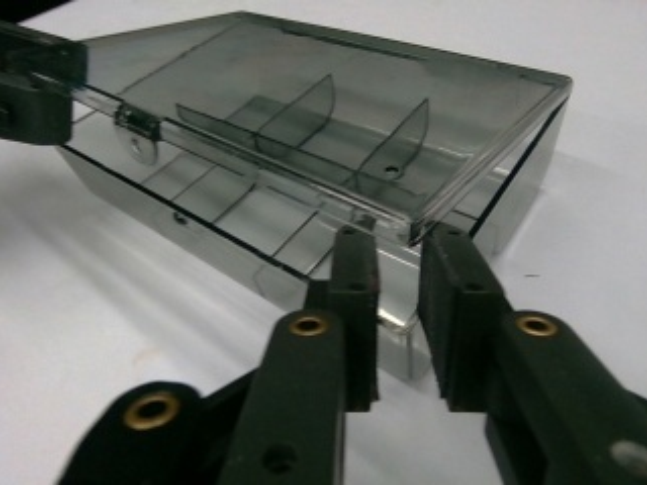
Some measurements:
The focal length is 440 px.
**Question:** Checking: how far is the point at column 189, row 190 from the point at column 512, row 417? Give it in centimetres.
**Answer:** approx 19.5 centimeters

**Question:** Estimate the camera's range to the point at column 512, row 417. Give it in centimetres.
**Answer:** Close to 6.3 centimeters.

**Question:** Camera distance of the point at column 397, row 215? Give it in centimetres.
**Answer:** Approximately 9.4 centimeters.

